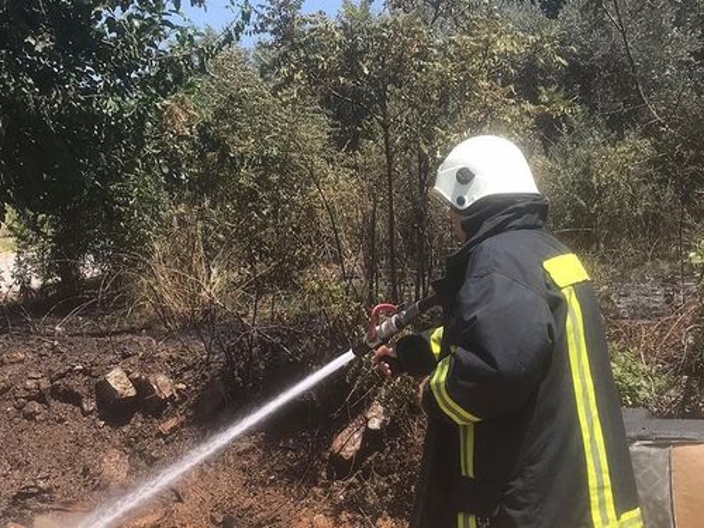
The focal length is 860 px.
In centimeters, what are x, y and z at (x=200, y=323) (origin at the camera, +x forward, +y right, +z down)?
(616, -108, 42)

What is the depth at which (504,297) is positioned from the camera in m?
1.99

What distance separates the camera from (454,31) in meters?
5.64

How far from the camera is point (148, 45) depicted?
21.2ft

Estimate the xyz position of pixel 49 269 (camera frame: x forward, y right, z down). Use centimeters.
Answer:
(759, -266, 5)

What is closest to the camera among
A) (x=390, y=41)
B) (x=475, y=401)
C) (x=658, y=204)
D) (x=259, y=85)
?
(x=475, y=401)

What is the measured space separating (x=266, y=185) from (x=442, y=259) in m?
1.33

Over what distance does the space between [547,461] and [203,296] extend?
428 cm

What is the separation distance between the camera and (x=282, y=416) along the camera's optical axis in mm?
5916

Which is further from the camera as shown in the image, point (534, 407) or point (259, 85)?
point (259, 85)

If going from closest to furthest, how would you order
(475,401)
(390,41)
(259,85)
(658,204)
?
(475,401) → (390,41) → (259,85) → (658,204)

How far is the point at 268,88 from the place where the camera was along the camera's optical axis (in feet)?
21.2

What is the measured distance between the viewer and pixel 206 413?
6.04 meters

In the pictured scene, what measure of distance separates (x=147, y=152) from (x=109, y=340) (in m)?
1.49

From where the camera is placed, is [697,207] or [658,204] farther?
[658,204]

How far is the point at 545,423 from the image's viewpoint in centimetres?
208

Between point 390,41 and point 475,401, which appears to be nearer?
point 475,401

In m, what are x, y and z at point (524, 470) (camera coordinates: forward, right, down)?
(2.07, 0.41, 0.50)

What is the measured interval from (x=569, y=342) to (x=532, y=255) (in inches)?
9.0

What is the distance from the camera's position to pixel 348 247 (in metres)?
5.69

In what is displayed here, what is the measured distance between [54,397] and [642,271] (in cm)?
455

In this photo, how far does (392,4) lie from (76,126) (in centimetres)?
257

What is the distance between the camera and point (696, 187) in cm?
859
